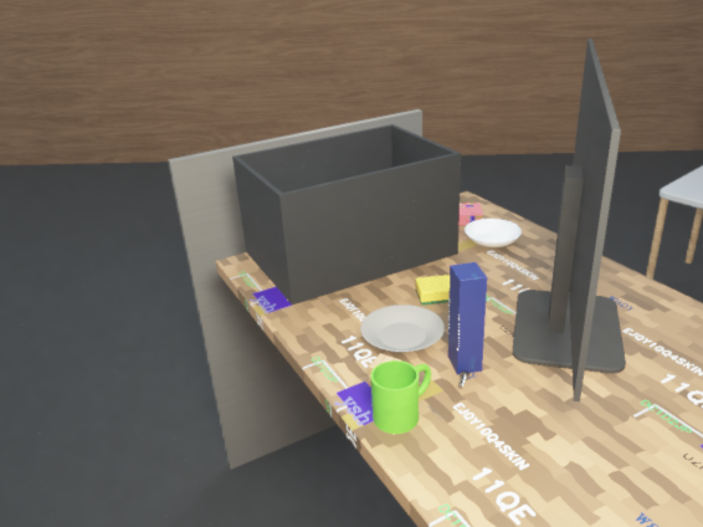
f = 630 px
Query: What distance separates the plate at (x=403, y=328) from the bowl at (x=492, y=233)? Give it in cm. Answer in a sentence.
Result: The estimated distance from the bowl at (x=492, y=233) to the plate at (x=403, y=328) is 42 centimetres.
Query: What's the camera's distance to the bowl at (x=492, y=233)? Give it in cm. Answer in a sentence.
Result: Seen from the camera, the bowl at (x=492, y=233) lies at a depth of 139 centimetres.
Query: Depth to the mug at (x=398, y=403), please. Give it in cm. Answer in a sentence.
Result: The mug at (x=398, y=403) has a depth from the camera of 84 centimetres.
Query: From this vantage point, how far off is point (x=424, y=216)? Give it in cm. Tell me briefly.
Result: Point (x=424, y=216) appears at a camera distance of 124 centimetres.
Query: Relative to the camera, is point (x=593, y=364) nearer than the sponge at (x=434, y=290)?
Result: Yes
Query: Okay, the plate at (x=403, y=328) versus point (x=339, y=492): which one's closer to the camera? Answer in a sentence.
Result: Between the plate at (x=403, y=328) and point (x=339, y=492), the one closer to the camera is the plate at (x=403, y=328).
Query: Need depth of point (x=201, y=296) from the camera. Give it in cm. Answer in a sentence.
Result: As far as I can tell, point (x=201, y=296) is 163 centimetres from the camera.
